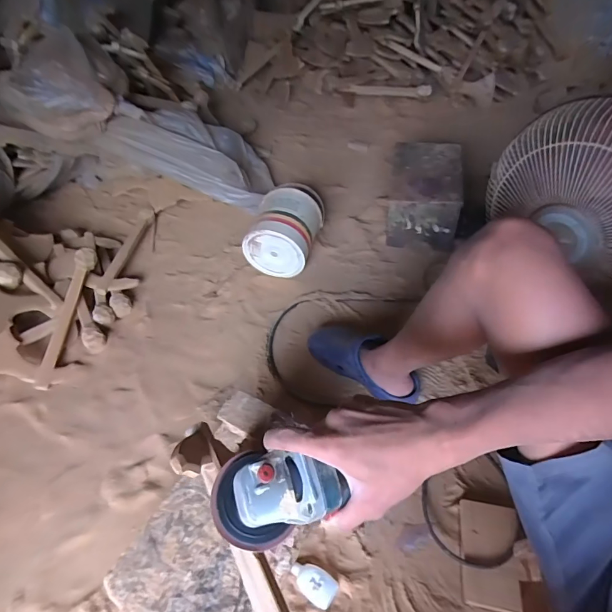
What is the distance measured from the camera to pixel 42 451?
0.79 meters

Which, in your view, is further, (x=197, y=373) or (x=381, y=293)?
(x=381, y=293)

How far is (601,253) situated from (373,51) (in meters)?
1.32

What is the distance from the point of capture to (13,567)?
2.158ft

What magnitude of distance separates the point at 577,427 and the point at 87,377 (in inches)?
37.64

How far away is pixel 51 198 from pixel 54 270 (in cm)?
48.3

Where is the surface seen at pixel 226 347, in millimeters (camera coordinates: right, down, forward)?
(-197, 104, 956)

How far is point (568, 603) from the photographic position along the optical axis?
358mm

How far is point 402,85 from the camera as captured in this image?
157.1 centimetres

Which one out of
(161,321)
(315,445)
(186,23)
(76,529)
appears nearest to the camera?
(315,445)

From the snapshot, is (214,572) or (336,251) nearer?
(214,572)

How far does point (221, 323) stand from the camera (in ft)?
3.30

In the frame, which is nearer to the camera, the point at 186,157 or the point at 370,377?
the point at 370,377

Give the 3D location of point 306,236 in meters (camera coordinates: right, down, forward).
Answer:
(0.001, -0.185, 1.033)

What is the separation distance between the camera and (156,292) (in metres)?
1.09

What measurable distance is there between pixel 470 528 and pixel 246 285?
2.537 ft

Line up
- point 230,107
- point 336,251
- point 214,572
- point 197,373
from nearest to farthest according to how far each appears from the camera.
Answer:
point 214,572 < point 197,373 < point 336,251 < point 230,107

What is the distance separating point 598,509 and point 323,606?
1.414 feet

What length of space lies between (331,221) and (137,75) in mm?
772

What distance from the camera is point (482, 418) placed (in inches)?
12.60

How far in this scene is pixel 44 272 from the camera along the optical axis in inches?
38.99

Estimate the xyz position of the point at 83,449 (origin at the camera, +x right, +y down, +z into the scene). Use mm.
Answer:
(-458, 296, 795)

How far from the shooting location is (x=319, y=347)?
863 mm
